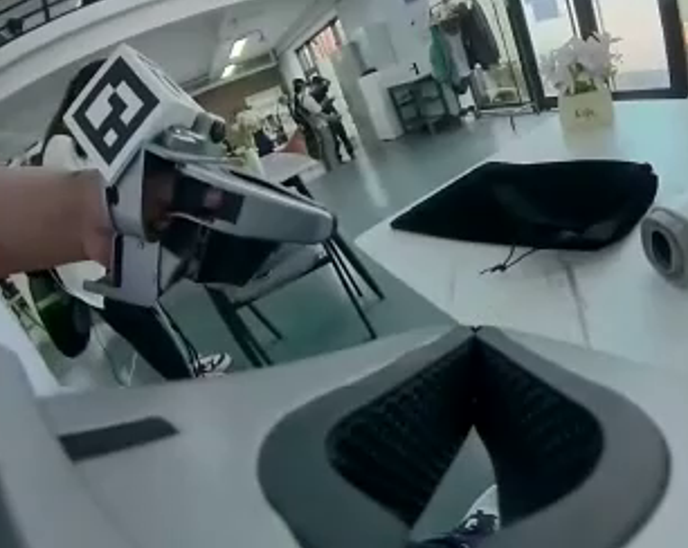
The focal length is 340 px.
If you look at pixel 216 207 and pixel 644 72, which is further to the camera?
pixel 644 72

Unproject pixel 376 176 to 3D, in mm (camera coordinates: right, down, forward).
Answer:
(304, -994, 3472)

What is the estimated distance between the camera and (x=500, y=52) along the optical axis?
105.09 inches

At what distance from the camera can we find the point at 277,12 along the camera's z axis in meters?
4.383

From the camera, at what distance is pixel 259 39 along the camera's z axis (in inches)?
188.34

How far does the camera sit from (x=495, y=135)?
288.9 cm

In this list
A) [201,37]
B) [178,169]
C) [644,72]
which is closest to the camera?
[178,169]

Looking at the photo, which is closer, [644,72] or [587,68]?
[587,68]

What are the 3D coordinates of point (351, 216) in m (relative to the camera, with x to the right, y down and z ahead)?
(0.054, -0.462, 2.861)

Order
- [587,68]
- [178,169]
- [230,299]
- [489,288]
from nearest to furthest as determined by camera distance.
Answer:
[178,169] → [489,288] → [587,68] → [230,299]

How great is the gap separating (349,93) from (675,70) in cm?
430.2

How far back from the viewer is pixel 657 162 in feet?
1.046

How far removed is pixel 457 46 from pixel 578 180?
3394 mm

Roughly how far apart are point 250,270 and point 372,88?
4576mm

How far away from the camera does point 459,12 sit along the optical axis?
8.435 feet

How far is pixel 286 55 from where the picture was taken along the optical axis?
5.253 m

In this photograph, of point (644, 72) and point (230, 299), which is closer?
point (230, 299)

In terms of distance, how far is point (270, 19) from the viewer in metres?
4.562

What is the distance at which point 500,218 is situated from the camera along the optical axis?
1.277ft

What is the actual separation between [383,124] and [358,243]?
14.242 ft

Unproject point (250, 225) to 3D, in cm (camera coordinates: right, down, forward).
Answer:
(-6.1, -2.9, 23.2)

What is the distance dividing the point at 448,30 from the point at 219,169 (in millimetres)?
3657

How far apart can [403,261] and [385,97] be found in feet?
14.277
